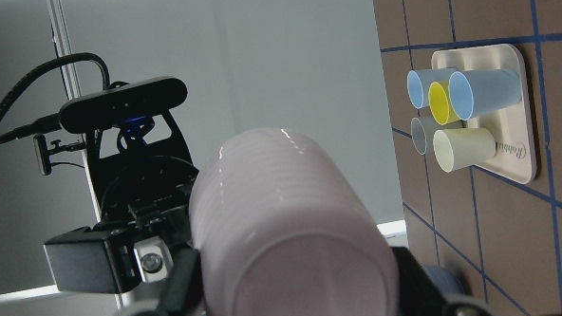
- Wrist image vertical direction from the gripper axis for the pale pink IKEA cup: up
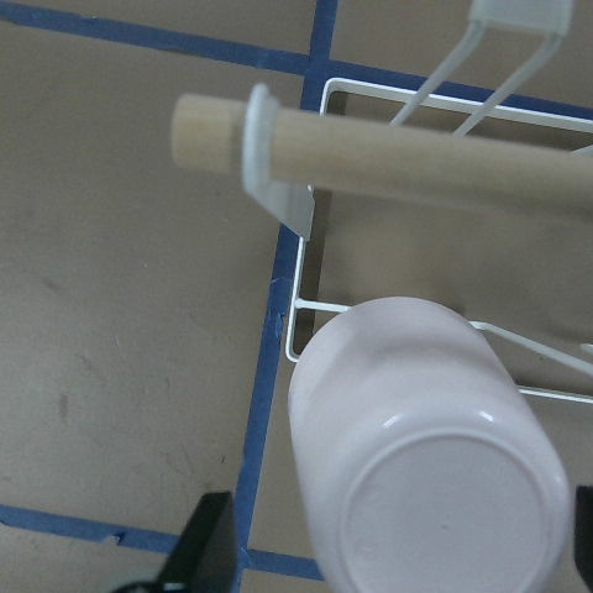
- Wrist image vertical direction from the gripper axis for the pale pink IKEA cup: up
